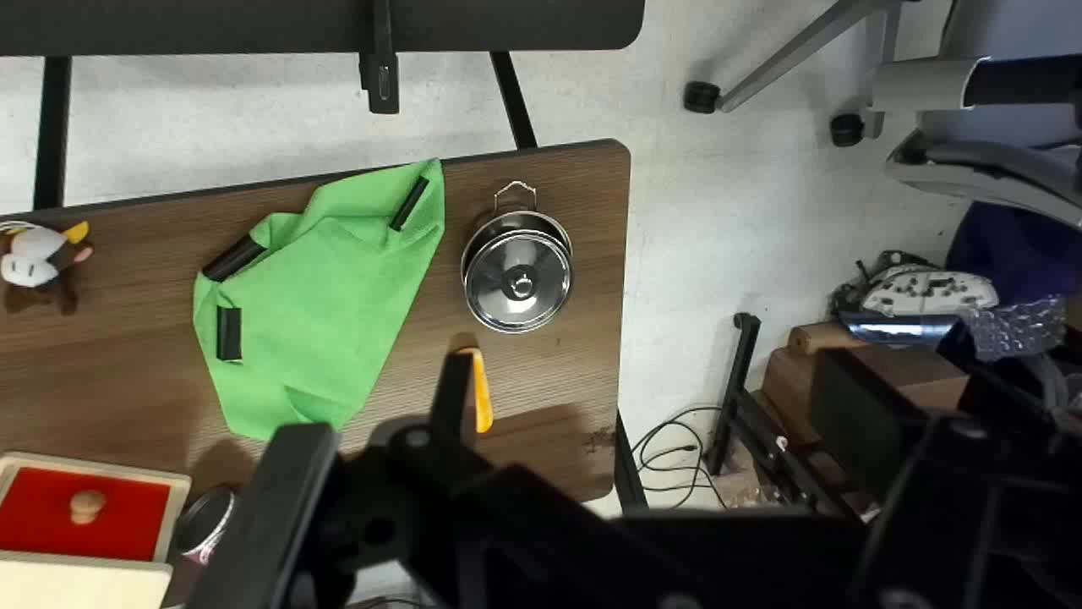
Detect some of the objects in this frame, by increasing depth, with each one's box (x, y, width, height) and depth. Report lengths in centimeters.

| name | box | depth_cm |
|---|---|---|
| plush toy | [0, 221, 93, 94] | 42.0 |
| black plastic strip | [203, 235, 62, 47] | 48.0 |
| silver metal pot | [461, 181, 112, 152] | 49.8 |
| black plastic strip | [216, 307, 26, 54] | 50.3 |
| green cloth | [194, 160, 251, 280] | 51.6 |
| black plastic strip | [33, 57, 39, 153] | 82.5 |
| black plastic strip | [489, 51, 49, 99] | 87.4 |
| bubble wrap | [959, 296, 107, 66] | 132.0 |

